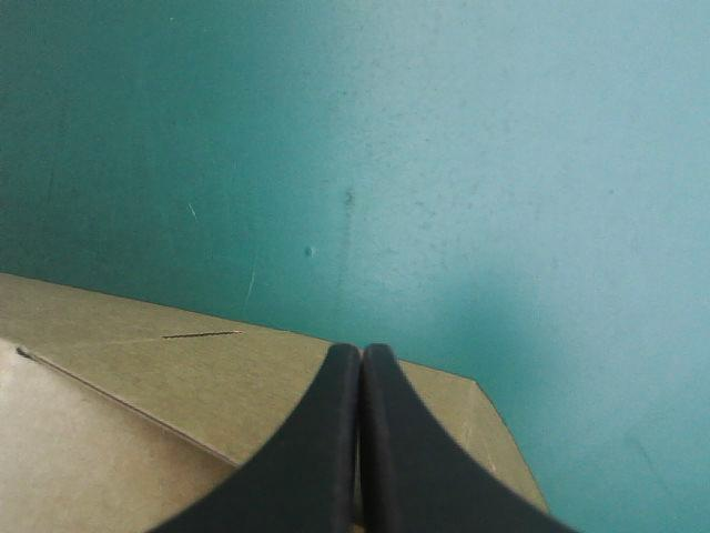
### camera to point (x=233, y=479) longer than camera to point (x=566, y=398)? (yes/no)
no

